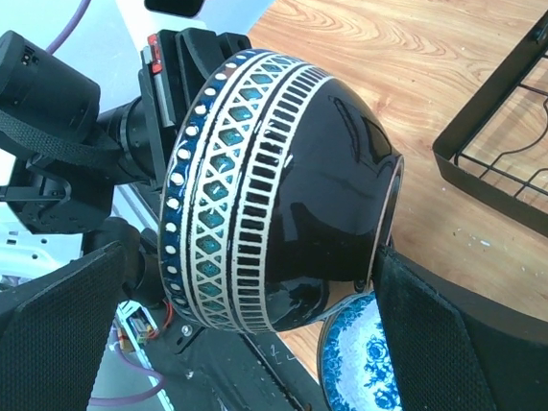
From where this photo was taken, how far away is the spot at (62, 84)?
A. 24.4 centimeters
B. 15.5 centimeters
A
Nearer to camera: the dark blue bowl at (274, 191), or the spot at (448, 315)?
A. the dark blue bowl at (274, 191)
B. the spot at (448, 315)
B
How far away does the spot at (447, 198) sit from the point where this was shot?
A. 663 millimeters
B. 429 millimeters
B
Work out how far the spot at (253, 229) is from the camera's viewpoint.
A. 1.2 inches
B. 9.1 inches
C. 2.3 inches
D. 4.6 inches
D
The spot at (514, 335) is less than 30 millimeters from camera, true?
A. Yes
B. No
B
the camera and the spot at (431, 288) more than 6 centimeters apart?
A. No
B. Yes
B
